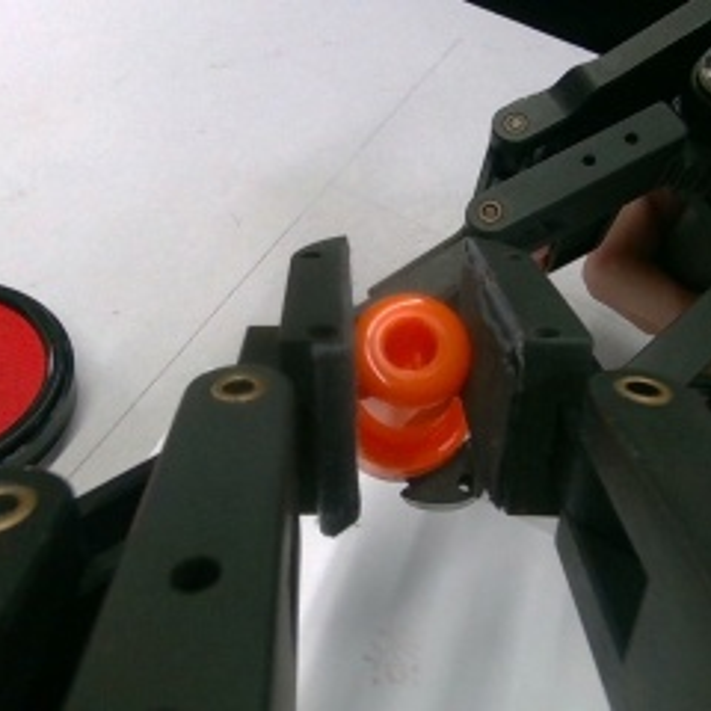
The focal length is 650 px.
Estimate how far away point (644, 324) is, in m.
0.196
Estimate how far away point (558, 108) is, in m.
0.138
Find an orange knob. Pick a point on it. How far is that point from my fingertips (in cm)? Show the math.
Where the fingertips would meet: at (390, 328), depth ≈ 10.8 cm
Orange knob: at (410, 333), depth ≈ 10.5 cm
Ahead = object depth − fingertip depth = 10.5 − 10.8 = -0.3 cm
Right of the fingertips ≈ 0.3 cm
Down from the fingertips ≈ 0.1 cm
Distance = √(ahead² + right² + down²) = √((-0.3)² + 0.3² + 0.1²) = 0.4 cm
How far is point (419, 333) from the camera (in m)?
0.105
